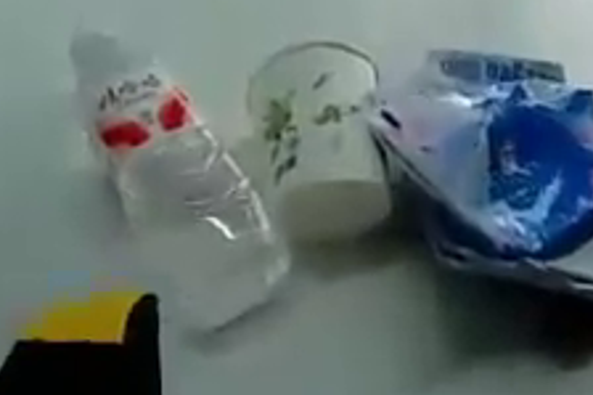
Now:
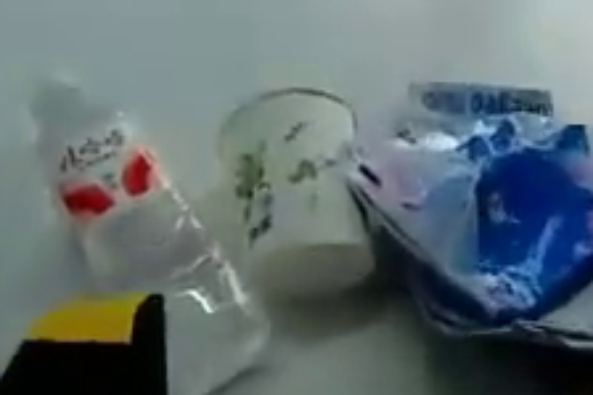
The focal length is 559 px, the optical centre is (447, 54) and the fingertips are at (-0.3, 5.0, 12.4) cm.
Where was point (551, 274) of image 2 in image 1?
[557, 222]
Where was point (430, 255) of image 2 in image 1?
[444, 194]
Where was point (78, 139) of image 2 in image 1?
[116, 80]
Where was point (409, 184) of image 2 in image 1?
[426, 129]
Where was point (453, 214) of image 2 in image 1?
[466, 154]
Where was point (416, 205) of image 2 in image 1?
[433, 148]
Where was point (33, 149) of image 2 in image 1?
[68, 97]
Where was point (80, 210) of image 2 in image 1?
[117, 144]
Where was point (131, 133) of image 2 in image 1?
[165, 79]
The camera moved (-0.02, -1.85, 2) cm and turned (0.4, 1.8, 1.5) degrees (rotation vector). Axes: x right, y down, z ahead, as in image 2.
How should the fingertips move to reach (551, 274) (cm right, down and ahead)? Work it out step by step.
In image 1: (557, 222)
Lens distortion: too large to triangulate
Depth ~ 23.2 cm
Right of the camera ~ 4.7 cm
Down from the camera ~ 9.8 cm
Offset = (right, down, depth) - fingertips = (4.7, 9.8, 23.2) - (-0.3, 5.0, 12.4) = (5.0, 4.8, 10.8) cm
Between the fingers? no
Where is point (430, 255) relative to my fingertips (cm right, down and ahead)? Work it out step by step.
In image 1: (444, 194)
Lens distortion: too large to triangulate
Depth ~ 20.5 cm
Right of the camera ~ -0.7 cm
Down from the camera ~ 7.7 cm
Offset = (right, down, depth) - fingertips = (-0.7, 7.7, 20.5) - (-0.3, 5.0, 12.4) = (-0.4, 2.7, 8.1) cm
Between the fingers? no
